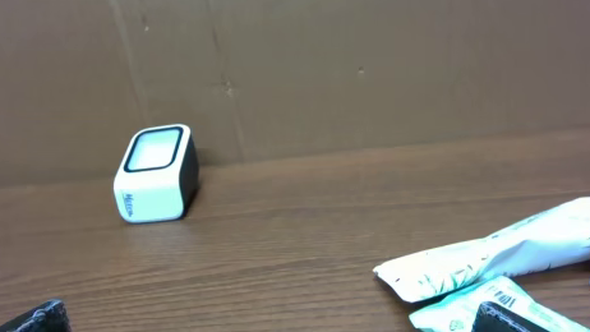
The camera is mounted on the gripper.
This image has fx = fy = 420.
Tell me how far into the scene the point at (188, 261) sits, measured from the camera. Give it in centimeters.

43.7 centimeters

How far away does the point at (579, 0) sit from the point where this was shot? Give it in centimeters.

52.2 centimeters

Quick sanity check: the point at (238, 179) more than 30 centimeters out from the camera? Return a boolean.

true

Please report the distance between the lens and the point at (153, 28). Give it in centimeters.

59.2 centimeters

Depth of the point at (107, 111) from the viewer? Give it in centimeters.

65.7 centimeters

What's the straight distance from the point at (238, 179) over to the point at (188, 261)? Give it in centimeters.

18.7 centimeters

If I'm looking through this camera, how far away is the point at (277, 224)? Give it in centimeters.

47.8 centimeters

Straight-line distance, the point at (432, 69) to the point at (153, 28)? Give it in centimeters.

39.7 centimeters

